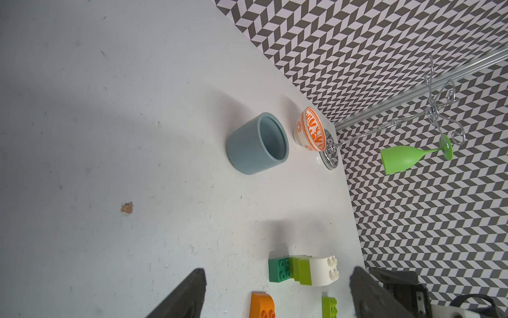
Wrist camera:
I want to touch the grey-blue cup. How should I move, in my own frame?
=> 1.5 cm left, then 0.6 cm up, then 17.6 cm forward
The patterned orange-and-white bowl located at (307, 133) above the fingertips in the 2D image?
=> yes
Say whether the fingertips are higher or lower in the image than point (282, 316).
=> higher
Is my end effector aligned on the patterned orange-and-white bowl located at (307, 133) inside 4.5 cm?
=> no
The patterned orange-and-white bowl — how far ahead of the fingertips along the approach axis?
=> 36.8 cm
